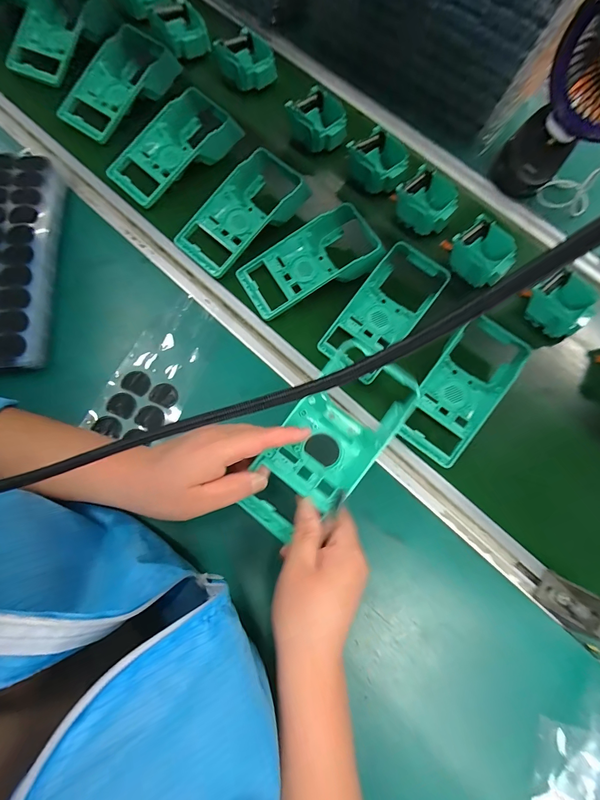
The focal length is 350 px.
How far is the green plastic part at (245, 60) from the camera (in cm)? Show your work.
Opposite edges: (241, 28), (268, 86)
Actual size: about 10.2 cm
Apparent size = sqrt((268 - 241)^2 + (86 - 28)^2) = 64 px
Depth = focal length * actual size / apparent size = 350 * 10.2 / 64 = 55.8 cm
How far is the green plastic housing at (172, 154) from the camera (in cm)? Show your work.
Opposite edges: (218, 106), (131, 199)
Actual size: about 17.8 cm
Apparent size = sqrt((218 - 131)^2 + (199 - 106)^2) = 127 px
Depth = focal length * actual size / apparent size = 350 * 17.8 / 127 = 49.1 cm
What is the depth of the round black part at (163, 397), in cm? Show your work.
Opposite edges: (151, 388), (177, 401)
Actual size: about 3.2 cm
Apparent size = sqrt((177 - 151)^2 + (401 - 388)^2) = 29 px
Depth = focal length * actual size / apparent size = 350 * 3.2 / 29 = 38.6 cm
